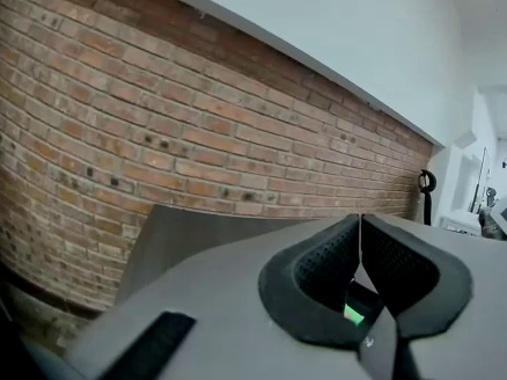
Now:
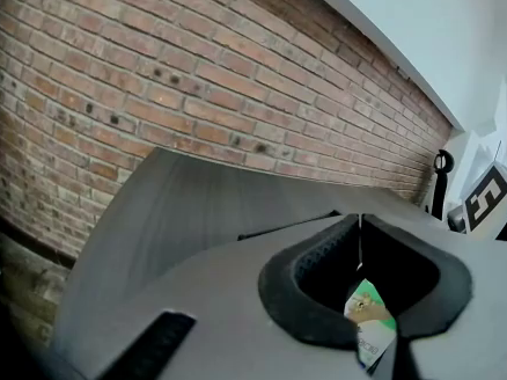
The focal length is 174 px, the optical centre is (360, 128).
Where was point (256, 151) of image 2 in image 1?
[244, 199]
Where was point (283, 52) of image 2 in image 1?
[257, 109]
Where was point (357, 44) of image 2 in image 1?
[325, 88]
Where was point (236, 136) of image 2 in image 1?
[224, 188]
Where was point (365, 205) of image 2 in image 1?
hidden
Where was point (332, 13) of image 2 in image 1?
[299, 64]
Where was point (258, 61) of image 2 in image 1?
[236, 120]
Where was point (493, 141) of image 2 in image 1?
[478, 149]
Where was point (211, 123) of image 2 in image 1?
[201, 179]
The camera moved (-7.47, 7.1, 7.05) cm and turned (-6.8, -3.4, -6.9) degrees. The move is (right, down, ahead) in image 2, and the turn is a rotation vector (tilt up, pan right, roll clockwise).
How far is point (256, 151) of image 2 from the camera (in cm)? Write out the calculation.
In image 1: (244, 199)
Lens distortion: too large to triangulate
Depth by eye ~ 57.1 cm
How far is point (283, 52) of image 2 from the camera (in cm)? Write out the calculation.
In image 1: (257, 109)
Lens distortion: too large to triangulate
Depth by eye ~ 55.2 cm
